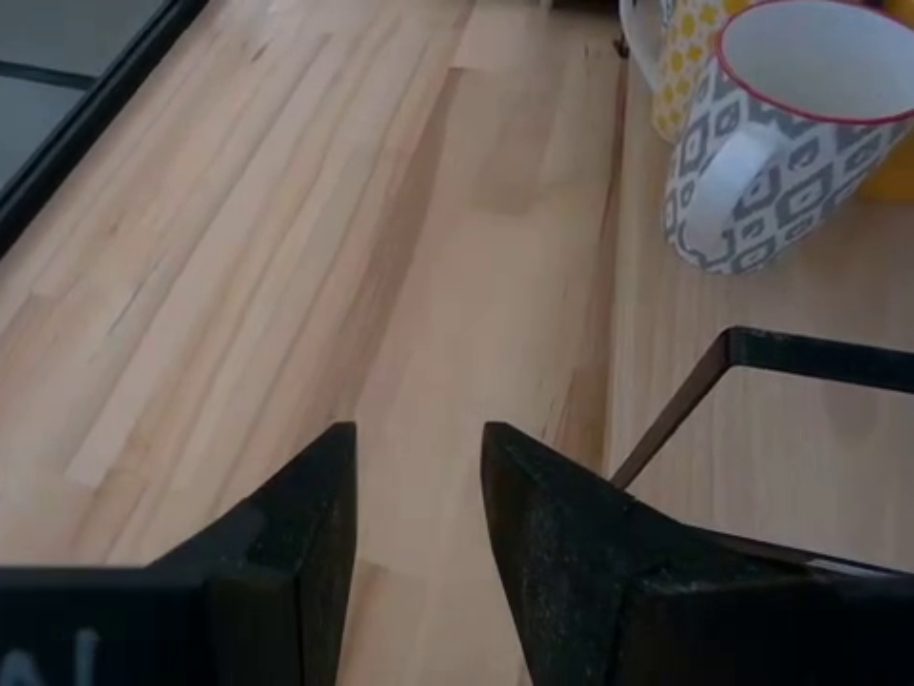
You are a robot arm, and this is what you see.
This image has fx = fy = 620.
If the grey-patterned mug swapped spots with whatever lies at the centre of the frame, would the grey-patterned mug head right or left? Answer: left
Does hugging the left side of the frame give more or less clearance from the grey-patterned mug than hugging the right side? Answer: more
